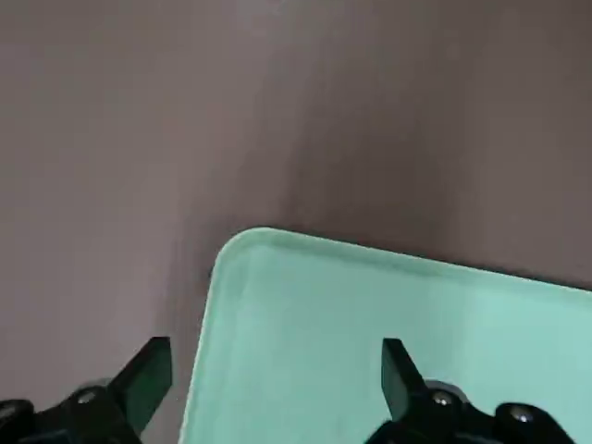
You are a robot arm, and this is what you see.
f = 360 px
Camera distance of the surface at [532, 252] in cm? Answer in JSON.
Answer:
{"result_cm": 26.4}
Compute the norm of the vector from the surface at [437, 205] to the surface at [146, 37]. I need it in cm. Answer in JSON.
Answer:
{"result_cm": 23.8}
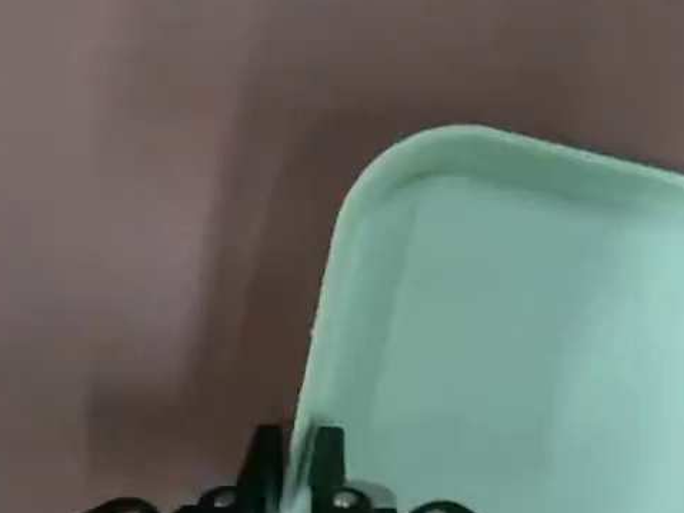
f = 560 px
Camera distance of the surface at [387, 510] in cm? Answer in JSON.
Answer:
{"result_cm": 11.4}
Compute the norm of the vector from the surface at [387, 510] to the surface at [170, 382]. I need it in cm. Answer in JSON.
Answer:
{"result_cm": 6.9}
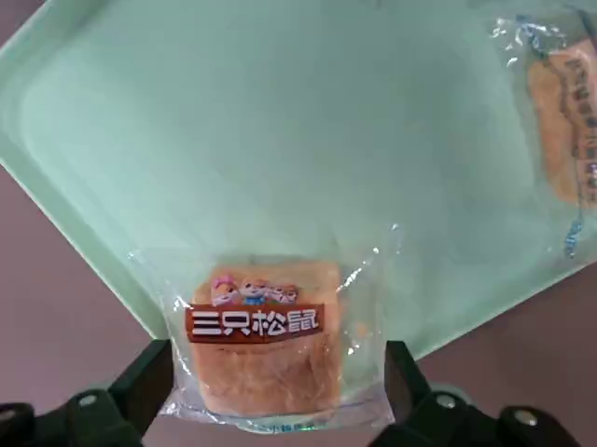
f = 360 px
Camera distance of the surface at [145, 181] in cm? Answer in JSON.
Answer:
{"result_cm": 20.4}
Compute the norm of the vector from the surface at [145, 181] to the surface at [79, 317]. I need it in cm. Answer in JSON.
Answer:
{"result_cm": 10.4}
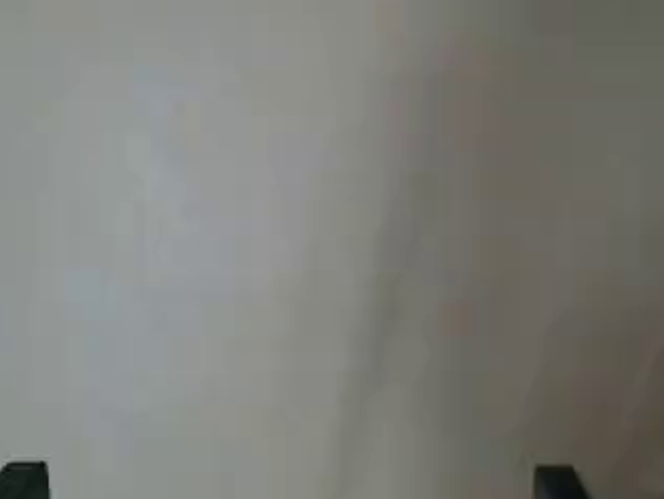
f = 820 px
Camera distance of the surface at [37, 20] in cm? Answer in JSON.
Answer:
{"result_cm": 53.2}
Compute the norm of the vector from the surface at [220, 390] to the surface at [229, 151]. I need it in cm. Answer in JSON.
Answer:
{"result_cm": 17.3}
